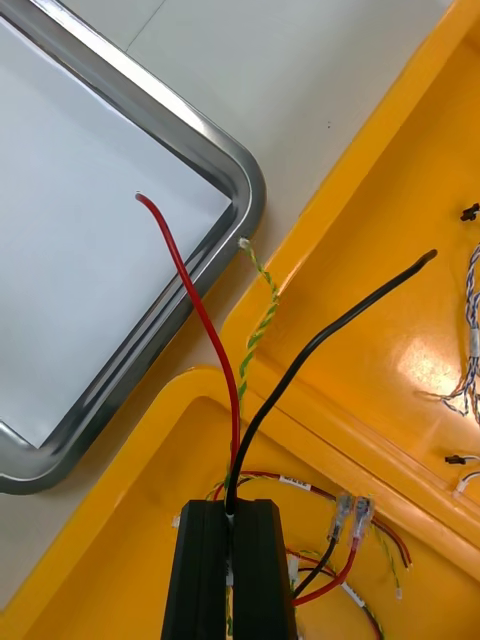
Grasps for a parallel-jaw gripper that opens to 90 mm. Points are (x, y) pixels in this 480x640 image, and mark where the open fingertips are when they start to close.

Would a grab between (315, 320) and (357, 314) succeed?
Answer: No

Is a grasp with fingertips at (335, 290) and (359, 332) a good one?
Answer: Yes

